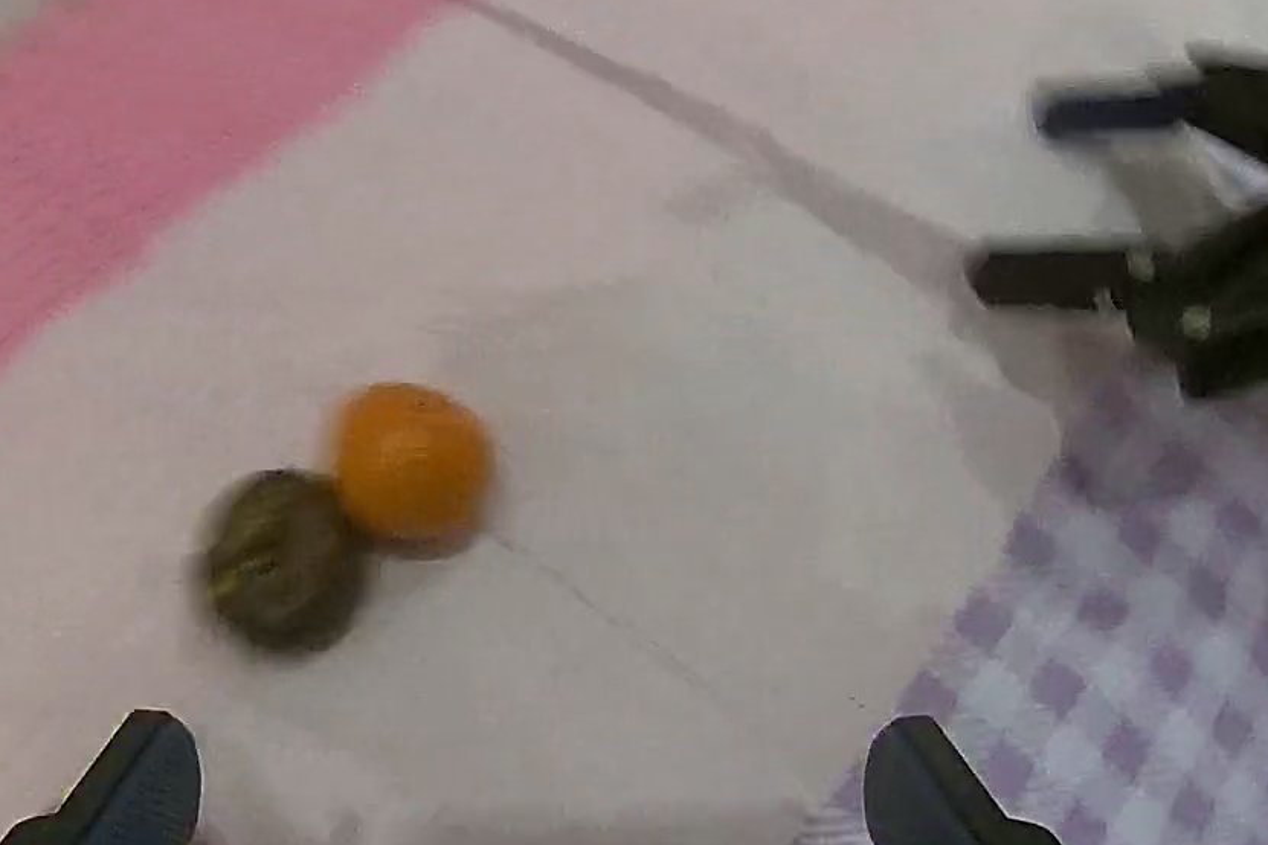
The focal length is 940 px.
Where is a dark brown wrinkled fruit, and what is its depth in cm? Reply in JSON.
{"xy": [283, 563], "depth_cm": 20.5}
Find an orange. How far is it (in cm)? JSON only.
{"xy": [411, 453], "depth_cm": 20.3}
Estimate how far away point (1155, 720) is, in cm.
19.9
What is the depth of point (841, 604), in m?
0.217
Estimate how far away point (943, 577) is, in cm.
21.8
